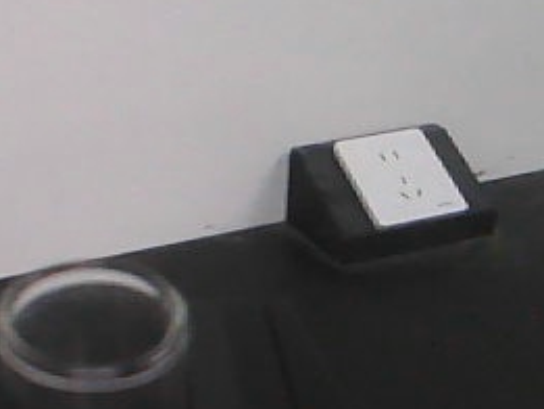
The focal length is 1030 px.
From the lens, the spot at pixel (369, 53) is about 891 millimetres away.
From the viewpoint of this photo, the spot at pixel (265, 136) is 873 millimetres away.
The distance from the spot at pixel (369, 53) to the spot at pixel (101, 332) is 808 millimetres.
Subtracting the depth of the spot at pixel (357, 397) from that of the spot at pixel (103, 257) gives 146 millimetres.
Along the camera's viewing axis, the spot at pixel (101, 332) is 102 millimetres out.
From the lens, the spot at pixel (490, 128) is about 990 millimetres away.
